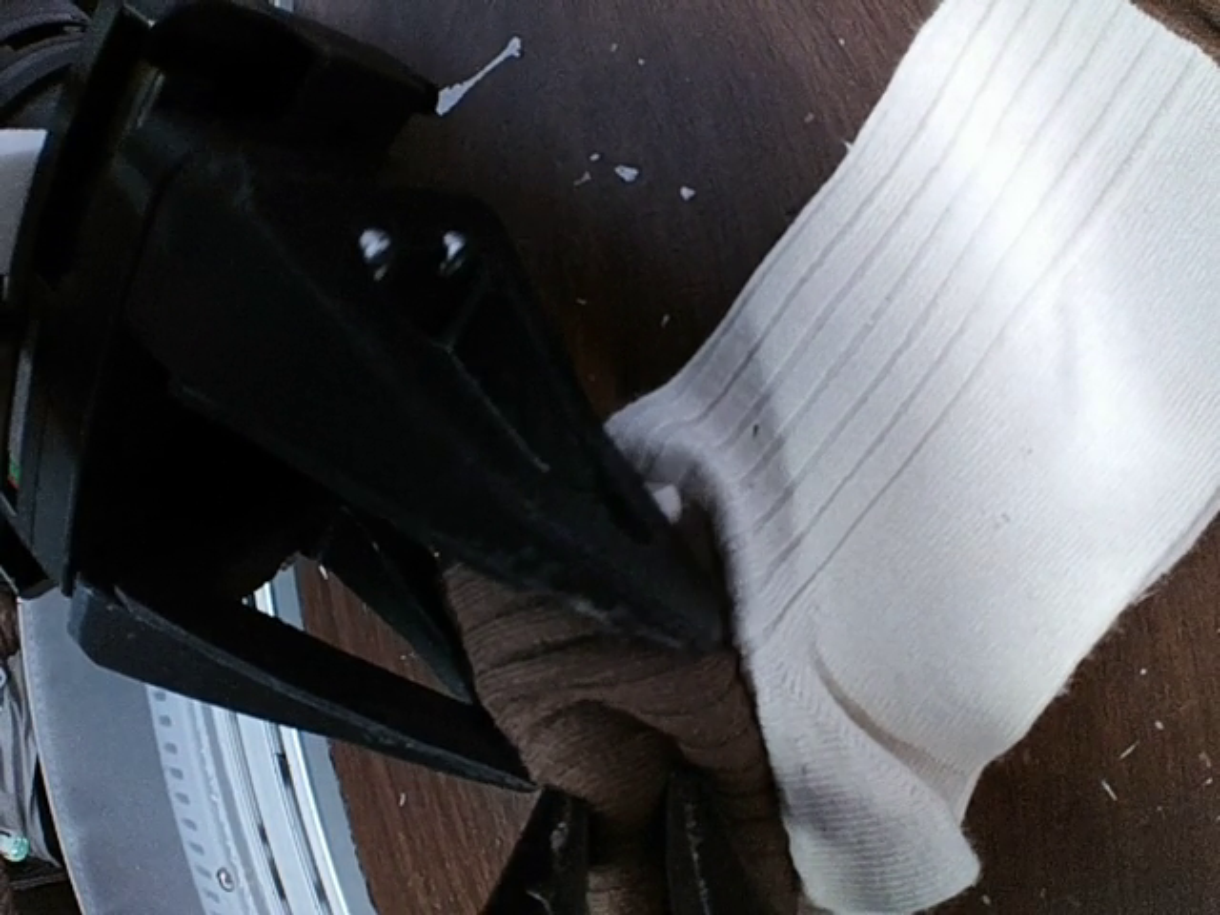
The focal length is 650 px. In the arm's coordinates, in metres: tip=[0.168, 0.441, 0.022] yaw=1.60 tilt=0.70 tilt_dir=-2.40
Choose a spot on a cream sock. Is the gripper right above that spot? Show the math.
Cream sock: pixel (942, 429)
Spot straight below the gripper: (628, 800)
Offset right in the image: about 0.047 m
Offset up in the image: about 0.057 m
Image right, in the arm's axes = (cos(yaw), sin(yaw)) = (cos(1.60), sin(1.60)) = (-0.029, 1.000)
Image up, in the arm's axes = (-sin(yaw), cos(yaw)) = (-1.000, -0.029)
Move = offset right * image right + offset up * image up = 0.047 * (-0.029, 1.000) + 0.057 * (-1.000, -0.029) = (-0.058, 0.045) m
New position = tip + move = (0.168, 0.441) + (-0.058, 0.045) = (0.110, 0.486) m
Length of the move = sqrt((-0.058)^2 + 0.045^2) = 0.073 m
Lined up (within 0.02 m)? 0.073 >= 0.02, so no
